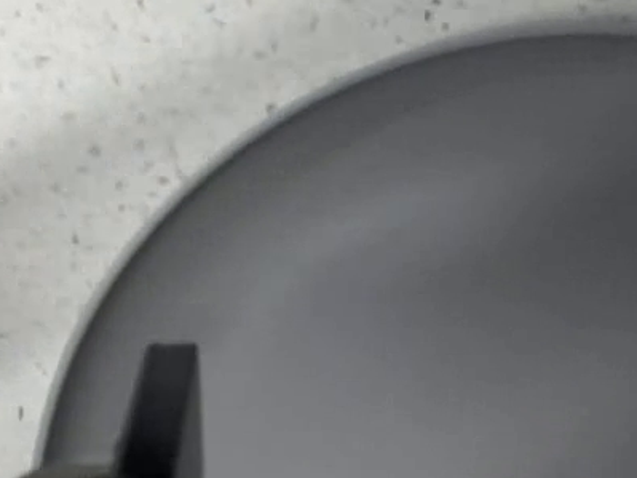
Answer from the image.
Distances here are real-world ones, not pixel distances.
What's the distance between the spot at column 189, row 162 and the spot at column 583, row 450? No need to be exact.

0.13 meters.

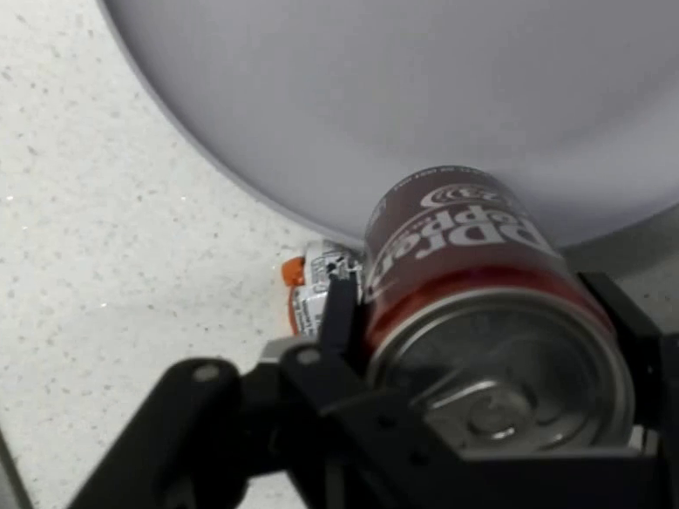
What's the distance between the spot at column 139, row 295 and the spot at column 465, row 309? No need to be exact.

0.17 meters.

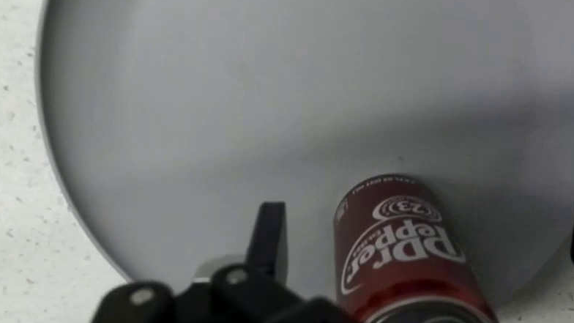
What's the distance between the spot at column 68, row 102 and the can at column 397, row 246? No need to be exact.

0.17 meters.

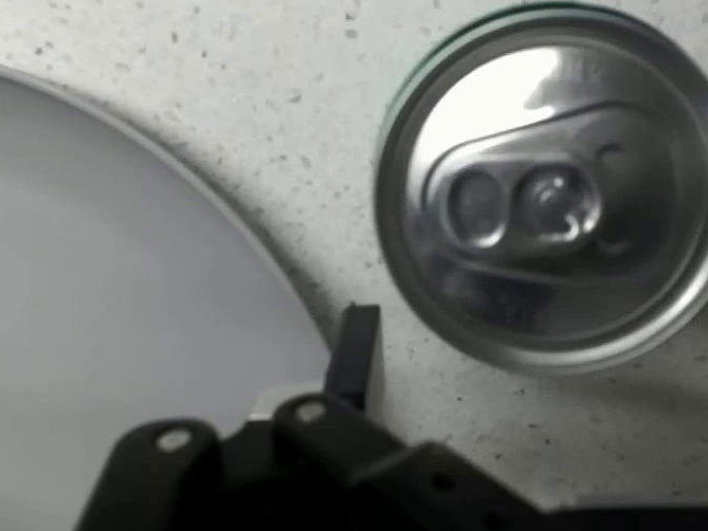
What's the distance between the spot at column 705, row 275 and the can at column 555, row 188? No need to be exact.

0.03 meters.

